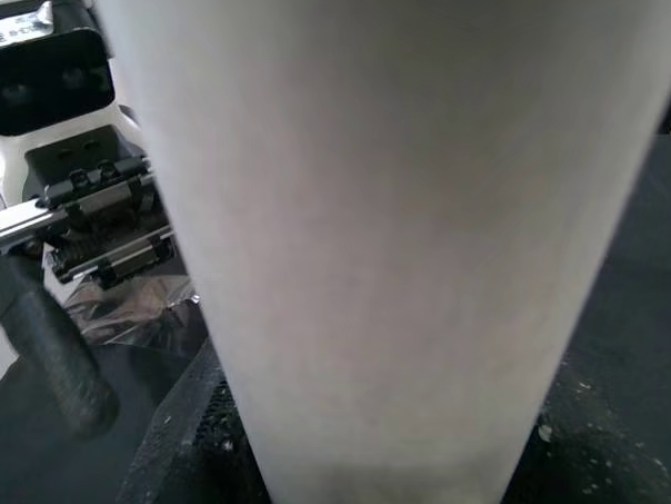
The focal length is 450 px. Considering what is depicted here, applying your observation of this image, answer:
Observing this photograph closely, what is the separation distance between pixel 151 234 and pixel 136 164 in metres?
0.03

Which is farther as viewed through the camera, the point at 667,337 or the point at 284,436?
the point at 667,337

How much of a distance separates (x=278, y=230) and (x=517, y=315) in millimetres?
28

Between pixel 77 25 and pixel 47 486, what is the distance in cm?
20.1

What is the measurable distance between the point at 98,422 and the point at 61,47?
0.403 ft

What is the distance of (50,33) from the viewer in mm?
147

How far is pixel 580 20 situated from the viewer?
3.5 cm

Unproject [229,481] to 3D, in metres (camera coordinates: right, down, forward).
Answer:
(-0.014, 0.031, 0.061)

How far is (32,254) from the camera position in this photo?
0.17 meters

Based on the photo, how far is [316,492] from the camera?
6.1 centimetres

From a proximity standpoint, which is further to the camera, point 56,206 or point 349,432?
point 56,206

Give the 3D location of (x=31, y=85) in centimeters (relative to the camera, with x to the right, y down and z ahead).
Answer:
(-10.3, -5.6, 15.0)

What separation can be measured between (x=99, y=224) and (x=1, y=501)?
0.14 m

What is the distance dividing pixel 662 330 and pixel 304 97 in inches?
12.48

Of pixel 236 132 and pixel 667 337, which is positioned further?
pixel 667 337

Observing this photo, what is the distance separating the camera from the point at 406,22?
35mm

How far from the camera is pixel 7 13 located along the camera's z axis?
15.0 cm

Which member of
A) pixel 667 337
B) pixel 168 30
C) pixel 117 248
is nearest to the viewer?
pixel 168 30

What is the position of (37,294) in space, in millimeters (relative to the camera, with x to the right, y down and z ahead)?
(-103, 15, 154)

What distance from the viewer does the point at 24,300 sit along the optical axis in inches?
5.95

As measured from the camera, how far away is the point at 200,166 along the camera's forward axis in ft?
0.15

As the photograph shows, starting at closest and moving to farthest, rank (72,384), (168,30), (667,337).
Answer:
1. (168,30)
2. (72,384)
3. (667,337)

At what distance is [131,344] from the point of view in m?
0.26
